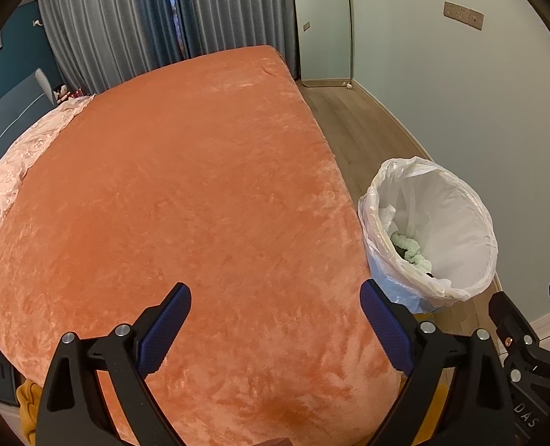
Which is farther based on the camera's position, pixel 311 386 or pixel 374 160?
pixel 374 160

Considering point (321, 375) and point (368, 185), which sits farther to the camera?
point (368, 185)

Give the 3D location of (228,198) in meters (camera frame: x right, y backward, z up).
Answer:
(-0.073, -0.345, 0.038)

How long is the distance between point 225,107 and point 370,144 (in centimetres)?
95.9

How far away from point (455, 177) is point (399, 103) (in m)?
1.188

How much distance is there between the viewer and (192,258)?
288 mm

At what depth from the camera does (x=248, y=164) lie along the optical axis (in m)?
0.388

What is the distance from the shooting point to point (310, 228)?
0.302 metres

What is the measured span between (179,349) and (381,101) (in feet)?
5.891

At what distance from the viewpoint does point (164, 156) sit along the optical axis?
436 mm

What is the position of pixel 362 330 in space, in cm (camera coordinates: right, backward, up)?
(9.9, -21.9, -12.2)

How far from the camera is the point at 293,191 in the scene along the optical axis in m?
0.342

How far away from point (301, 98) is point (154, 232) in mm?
529

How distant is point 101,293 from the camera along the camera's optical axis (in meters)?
0.258

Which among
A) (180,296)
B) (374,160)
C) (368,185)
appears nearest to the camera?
(180,296)

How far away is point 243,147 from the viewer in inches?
16.53

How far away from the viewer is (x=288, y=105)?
1.713 feet

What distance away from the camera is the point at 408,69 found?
0.912 meters

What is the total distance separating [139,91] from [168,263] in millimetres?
1041

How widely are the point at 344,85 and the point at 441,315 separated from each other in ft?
6.419

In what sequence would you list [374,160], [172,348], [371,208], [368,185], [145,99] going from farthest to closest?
[374,160] → [368,185] → [145,99] → [371,208] → [172,348]

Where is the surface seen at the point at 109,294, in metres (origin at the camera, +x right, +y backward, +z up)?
(-0.251, -0.257, -0.111)

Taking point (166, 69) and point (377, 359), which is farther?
point (166, 69)
